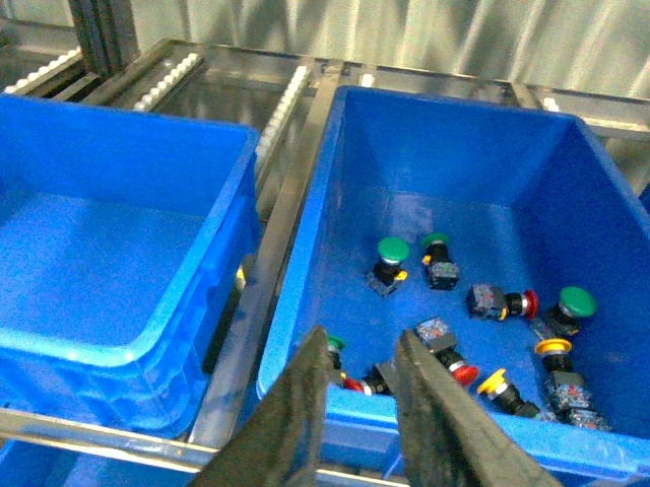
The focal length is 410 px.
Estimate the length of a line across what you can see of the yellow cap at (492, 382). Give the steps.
True size ≈ 3.5 cm
Edge pixels: (481, 393), (504, 373)
Size in pixels = √((504 − 481)² + (393 − 373)²) = 30 px
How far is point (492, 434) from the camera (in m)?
0.067
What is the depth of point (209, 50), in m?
0.979
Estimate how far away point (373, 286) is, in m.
0.548
